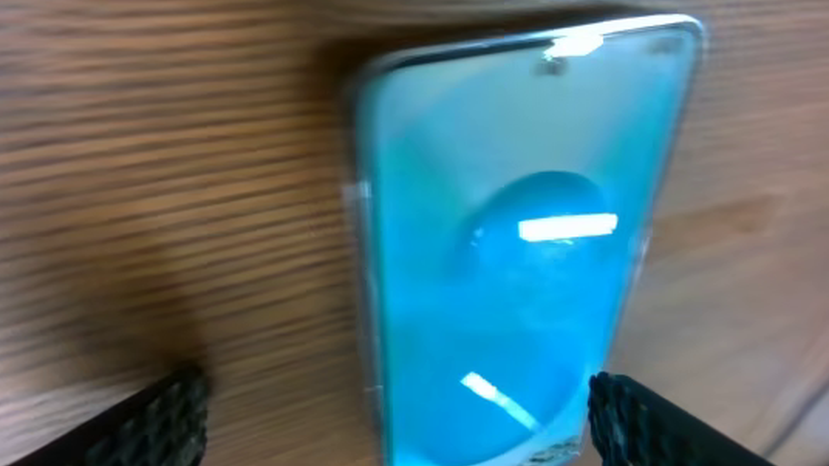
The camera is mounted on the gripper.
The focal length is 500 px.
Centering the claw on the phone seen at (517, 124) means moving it 0.8 inches right and 1.9 inches up.
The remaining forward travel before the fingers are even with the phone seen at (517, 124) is 0.6 inches.
